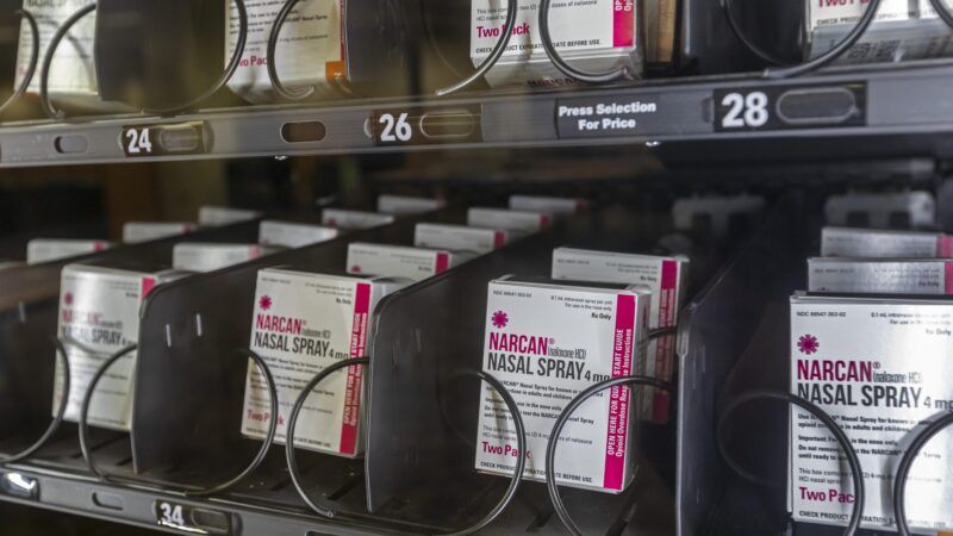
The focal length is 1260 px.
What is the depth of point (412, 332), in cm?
74.9
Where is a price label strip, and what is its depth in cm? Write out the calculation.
Location: (790, 107)
Edges: (715, 111), (866, 104)
Span in pixels = sqrt((866 - 715)^2 + (111 - 104)^2) = 151 px
Real span: about 7.6 cm
Depth = focal length * real span / span in pixels = 1260 * 7.6 / 151 = 63.4 cm
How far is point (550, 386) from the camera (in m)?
0.724
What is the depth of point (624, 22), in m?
0.673
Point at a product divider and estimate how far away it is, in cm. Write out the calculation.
Location: (216, 368)
Edges: (137, 479), (441, 211)
Span in pixels = sqrt((441 - 137)^2 + (479 - 211)^2) = 405 px
Real span: about 26.5 cm
Depth = focal length * real span / span in pixels = 1260 * 26.5 / 405 = 82.4 cm
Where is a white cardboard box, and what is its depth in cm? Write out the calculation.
Location: (558, 371)
Edges: (562, 285), (565, 485)
Span in pixels = sqrt((565 - 562)^2 + (485 - 285)^2) = 200 px
Real span: about 11.4 cm
Depth = focal length * real span / span in pixels = 1260 * 11.4 / 200 = 71.8 cm
